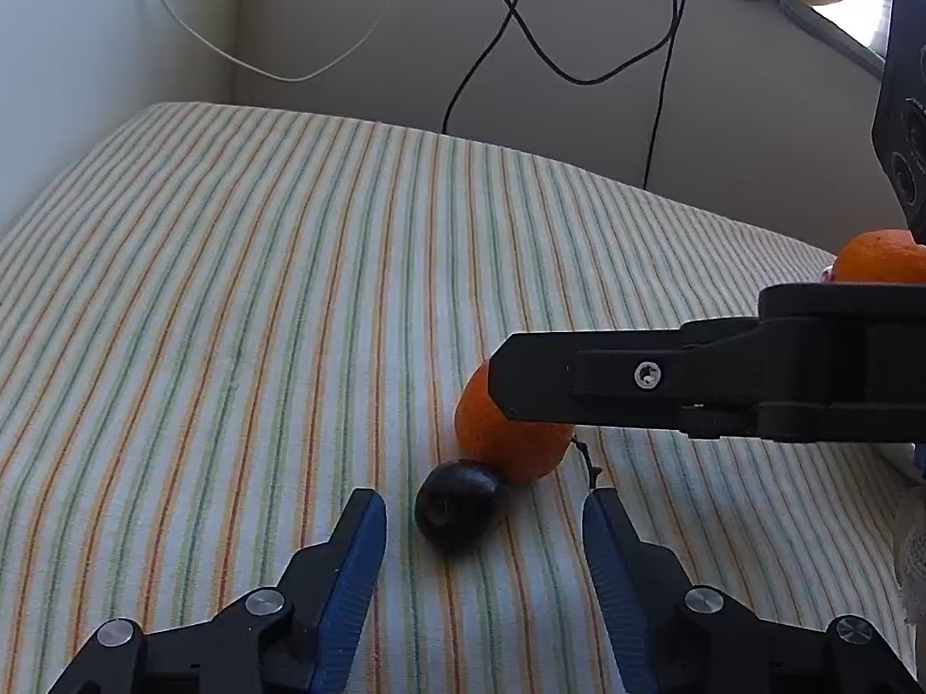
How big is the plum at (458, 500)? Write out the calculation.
Physical size ≈ 2.3 cm
Edge pixels: (432, 544), (480, 464)
Size in the image = √((480 - 432)² + (544 - 464)²) = 93 px
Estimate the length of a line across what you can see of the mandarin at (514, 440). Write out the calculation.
Physical size ≈ 3.1 cm
Edge pixels: (460, 397), (552, 470)
Size in the image = √((552 - 460)² + (470 - 397)²) = 117 px
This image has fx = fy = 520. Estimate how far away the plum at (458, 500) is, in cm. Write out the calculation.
Distance = focal length · physical size / size in the image = 520 · 2.3 / 93 = 12.9 cm
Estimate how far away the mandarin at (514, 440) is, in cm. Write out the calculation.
Distance = focal length · physical size / size in the image = 520 · 3.1 / 117 = 13.8 cm
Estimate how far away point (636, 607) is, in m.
0.080
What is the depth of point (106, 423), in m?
0.117
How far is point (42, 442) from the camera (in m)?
0.106
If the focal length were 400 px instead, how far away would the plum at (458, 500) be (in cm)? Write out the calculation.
Distance = focal length · physical size / size in the image = 400 · 2.3 / 93 = 9.9 cm
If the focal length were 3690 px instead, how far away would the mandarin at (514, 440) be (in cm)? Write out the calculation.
Distance = focal length · physical size / size in the image = 3690 · 3.1 / 117 = 97.8 cm
